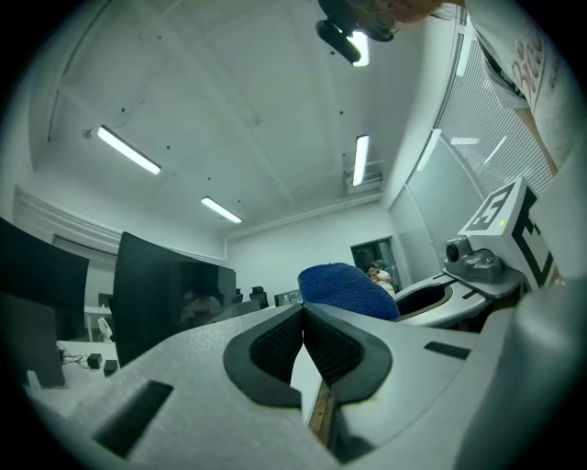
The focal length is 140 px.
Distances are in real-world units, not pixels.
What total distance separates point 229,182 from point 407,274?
4.666 m

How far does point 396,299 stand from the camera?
121mm

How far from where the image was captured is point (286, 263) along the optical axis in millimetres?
3686

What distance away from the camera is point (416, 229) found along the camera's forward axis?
2146mm

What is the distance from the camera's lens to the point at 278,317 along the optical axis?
0.268 ft

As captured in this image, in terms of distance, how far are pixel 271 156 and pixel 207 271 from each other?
270.6cm

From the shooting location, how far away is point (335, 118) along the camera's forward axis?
2001mm

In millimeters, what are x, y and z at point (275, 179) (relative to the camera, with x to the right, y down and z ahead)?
(-525, -1294, 3026)

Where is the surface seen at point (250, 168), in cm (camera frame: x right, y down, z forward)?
(-101.5, -143.6, 269.9)

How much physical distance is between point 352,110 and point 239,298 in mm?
4863

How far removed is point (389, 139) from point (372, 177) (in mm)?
1128

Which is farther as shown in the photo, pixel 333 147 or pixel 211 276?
pixel 333 147

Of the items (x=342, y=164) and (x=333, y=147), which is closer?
(x=333, y=147)

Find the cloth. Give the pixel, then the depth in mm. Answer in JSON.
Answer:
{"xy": [344, 286], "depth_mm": 109}

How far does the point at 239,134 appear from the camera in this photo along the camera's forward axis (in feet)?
6.330

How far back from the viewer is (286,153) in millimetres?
2565

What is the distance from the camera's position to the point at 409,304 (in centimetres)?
11.1

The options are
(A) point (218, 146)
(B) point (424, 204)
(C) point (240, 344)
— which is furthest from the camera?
(A) point (218, 146)
